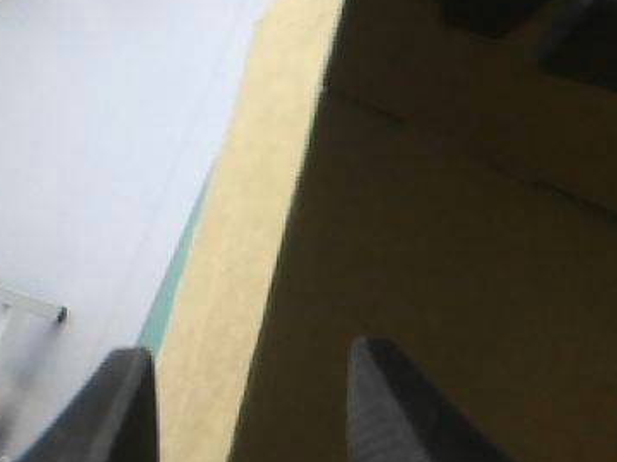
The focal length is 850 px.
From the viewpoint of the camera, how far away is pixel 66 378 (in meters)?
2.176

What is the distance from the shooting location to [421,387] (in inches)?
4.06

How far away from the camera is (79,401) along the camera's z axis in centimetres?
9.9

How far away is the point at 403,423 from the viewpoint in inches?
3.69

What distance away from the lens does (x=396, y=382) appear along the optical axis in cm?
10.3

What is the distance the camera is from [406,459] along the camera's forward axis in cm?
8.9

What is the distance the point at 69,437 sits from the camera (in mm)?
90

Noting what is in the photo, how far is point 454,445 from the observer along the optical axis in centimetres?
9.0
